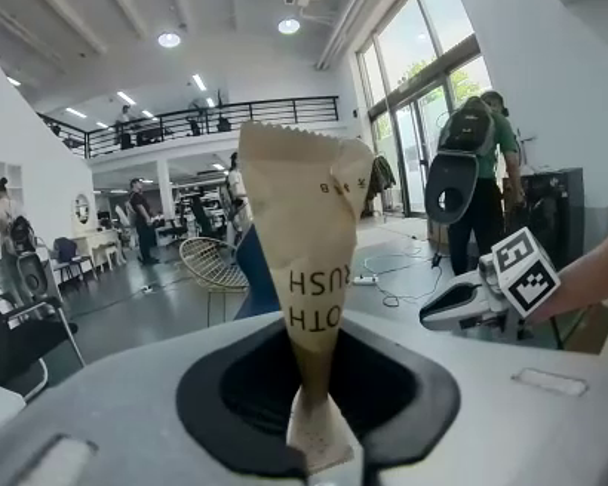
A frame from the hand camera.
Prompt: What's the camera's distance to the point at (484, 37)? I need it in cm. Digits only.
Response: 148.3

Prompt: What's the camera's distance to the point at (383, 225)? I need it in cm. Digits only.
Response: 436.8

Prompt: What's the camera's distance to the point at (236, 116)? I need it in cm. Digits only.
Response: 547.4

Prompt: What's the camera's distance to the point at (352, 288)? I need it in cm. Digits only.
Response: 211.3

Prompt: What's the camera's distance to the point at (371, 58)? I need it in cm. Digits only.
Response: 426.7

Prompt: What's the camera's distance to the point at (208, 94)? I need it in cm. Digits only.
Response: 526.5

